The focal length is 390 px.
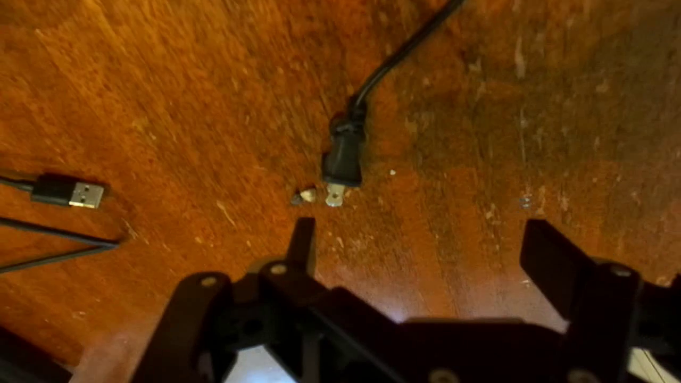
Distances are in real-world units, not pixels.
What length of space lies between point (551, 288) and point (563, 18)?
0.112 meters

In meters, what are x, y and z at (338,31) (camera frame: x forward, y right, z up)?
(0.164, -0.002, 0.068)

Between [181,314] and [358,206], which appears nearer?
[181,314]

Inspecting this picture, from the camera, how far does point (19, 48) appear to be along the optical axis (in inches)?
6.38

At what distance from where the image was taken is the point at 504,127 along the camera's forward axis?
19.7 centimetres

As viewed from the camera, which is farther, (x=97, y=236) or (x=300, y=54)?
(x=97, y=236)

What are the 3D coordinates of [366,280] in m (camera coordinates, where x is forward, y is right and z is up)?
(0.271, 0.016, -0.060)

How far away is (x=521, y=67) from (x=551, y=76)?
1.6 cm

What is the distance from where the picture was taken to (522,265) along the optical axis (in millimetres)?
161

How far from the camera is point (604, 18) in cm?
16.5

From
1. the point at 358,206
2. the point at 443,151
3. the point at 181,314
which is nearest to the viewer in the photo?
the point at 181,314

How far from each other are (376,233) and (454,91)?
0.098 m

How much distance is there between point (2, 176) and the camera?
19.8 cm

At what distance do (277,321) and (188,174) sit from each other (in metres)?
0.120

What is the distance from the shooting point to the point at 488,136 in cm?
20.0

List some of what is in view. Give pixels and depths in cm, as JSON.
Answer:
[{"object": "USB connector", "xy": [69, 192], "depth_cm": 20.0}]

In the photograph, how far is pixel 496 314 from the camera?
1.005 ft

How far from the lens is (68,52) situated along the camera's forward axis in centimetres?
16.4
